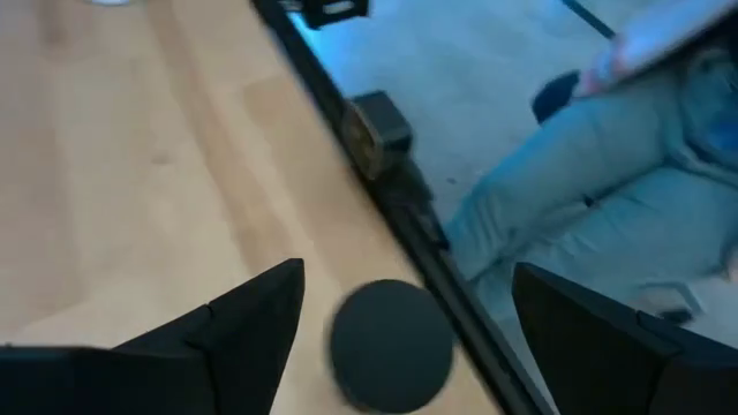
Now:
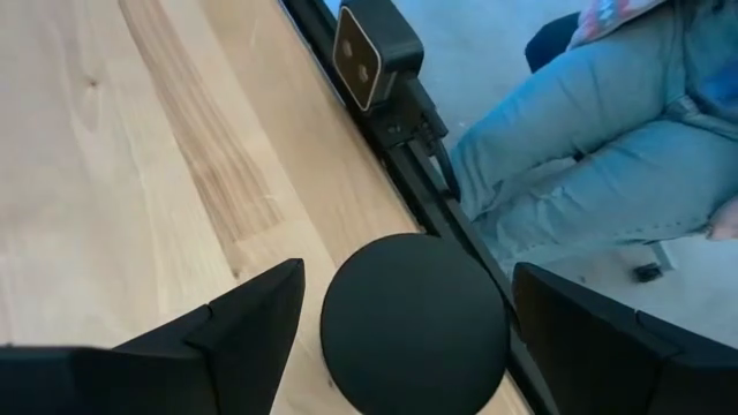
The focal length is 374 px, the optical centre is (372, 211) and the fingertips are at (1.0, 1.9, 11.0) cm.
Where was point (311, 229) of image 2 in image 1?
[326, 274]
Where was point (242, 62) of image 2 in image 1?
[275, 142]
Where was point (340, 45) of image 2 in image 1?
[350, 130]
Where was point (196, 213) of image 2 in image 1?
[237, 266]
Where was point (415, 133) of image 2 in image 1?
[410, 197]
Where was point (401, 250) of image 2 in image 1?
[395, 290]
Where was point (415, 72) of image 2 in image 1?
[405, 151]
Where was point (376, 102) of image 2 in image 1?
[378, 173]
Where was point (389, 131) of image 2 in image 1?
[390, 195]
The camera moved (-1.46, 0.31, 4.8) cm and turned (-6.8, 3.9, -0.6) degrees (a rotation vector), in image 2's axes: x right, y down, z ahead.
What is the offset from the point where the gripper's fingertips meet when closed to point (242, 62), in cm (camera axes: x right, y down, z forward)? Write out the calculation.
Match in image 1: (275, 142)
Lens distortion: small
Without the rotation = (275, 142) rotated by (6.8, -3.9, 0.6) degrees = (245, 92)
Shift in y = 92 − 62 = 30 px
Pixels from centre = 92 − 211 = -119 px
Depth = (focal length × move down − pixels from centre × move ahead) ÷ shift = (374 × 0.31 − (-119) × 4.8) ÷ 30 = (115.94 − (-571.2)) ÷ 30 = 687.14 ÷ 30 = 22.9 cm
Right of the camera = (x − centre x) × depth ÷ focal length = (242 − 372) × 22.9 ÷ 374 = -8.0 cm
Down from the camera = (y − centre y) × depth ÷ focal length = (62 − 211) × 22.9 ÷ 374 = -9.1 cm
From the fingertips = (right, down, depth) − fingertips = (-8.0, -9.1, 22.9) − (1.0, 1.9, 11.0) = (-9.0, -11.0, 11.9) cm
If I closed now, would that point be between the fingertips? no
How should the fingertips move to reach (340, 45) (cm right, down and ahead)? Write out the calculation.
Match in image 1: (350, 130)
Lens distortion: small
Without the rotation = (350, 130) rotated by (6.8, -3.9, 0.6) degrees = (324, 81)
Shift in y = 81 − 45 = 36 px
Pixels from centre = 81 − 211 = -130 px
Depth = (focal length × move down − pixels from centre × move ahead) ÷ shift = (374 × 0.31 − (-130) × 4.8) ÷ 36 = (115.94 − (-624)) ÷ 36 = 739.94 ÷ 36 = 20.6 cm
Right of the camera = (x − centre x) × depth ÷ focal length = (340 − 372) × 20.6 ÷ 374 = -1.8 cm
Down from the camera = (y − centre y) × depth ÷ focal length = (45 − 211) × 20.6 ÷ 374 = -9.1 cm
From the fingertips = (right, down, depth) − fingertips = (-1.8, -9.1, 20.6) − (1.0, 1.9, 11.0) = (-2.8, -11.0, 9.6) cm
If I closed now, would that point be between the fingertips? no
